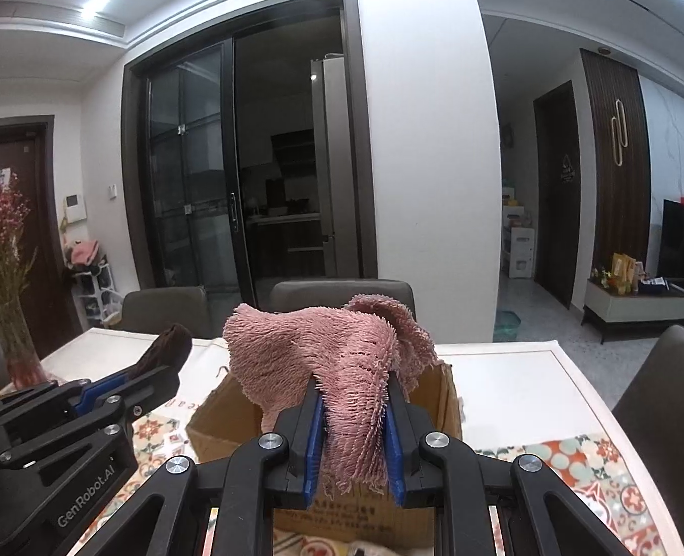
Question: Please tell me the depth of the shaggy pink cloth @ (341, 356) as seen from the camera. (in cm) Spell it out.
Answer: twelve centimetres

Question: Please tell me the depth of point (260, 444) as seen from the camera. (in cm) Spell it out.
Answer: seven centimetres

Question: Please tell me the depth of point (522, 176) as seen from the camera. (in cm) Spell it out.
Answer: three hundred twenty-five centimetres

Question: Please tell me the depth of point (559, 375) as seen from the camera. (in cm) Spell it out.
Answer: forty-six centimetres

Question: Please tell me the depth of point (554, 81) as seen from the camera. (in cm) Spell it out.
Answer: two hundred centimetres

